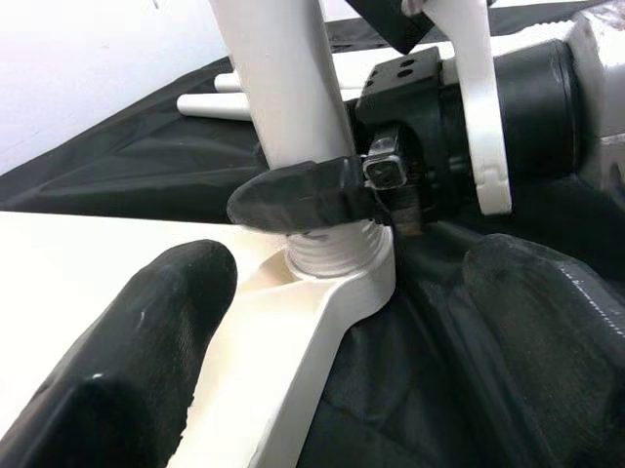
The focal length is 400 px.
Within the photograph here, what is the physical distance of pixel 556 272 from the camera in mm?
68

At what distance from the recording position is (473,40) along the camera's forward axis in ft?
0.333

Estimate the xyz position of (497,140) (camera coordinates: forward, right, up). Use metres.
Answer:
(0.110, 0.050, 0.026)

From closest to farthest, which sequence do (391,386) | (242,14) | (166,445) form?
(166,445)
(242,14)
(391,386)

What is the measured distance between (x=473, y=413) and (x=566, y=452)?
0.325ft

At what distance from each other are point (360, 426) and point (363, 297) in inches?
2.28

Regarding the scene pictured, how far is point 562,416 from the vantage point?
0.065m

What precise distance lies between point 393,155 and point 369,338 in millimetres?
110

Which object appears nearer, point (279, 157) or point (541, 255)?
point (541, 255)

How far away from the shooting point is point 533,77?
114 mm

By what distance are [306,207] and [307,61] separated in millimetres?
48

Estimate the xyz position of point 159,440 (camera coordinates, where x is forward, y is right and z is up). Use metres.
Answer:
(0.062, -0.025, -0.033)

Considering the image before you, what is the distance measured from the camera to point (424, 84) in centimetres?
12.2

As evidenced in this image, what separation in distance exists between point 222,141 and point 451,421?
333mm

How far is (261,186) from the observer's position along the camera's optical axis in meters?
0.140

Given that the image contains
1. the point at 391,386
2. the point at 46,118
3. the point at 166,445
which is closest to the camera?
the point at 166,445

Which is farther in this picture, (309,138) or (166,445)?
(309,138)

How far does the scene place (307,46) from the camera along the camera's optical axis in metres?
0.130

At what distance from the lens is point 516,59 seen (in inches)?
4.62

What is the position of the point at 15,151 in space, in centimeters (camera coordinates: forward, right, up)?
(48.6, -37.4, 10.0)

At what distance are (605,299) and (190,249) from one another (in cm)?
7.7

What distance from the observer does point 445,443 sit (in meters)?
0.150

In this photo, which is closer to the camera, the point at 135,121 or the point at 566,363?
the point at 566,363
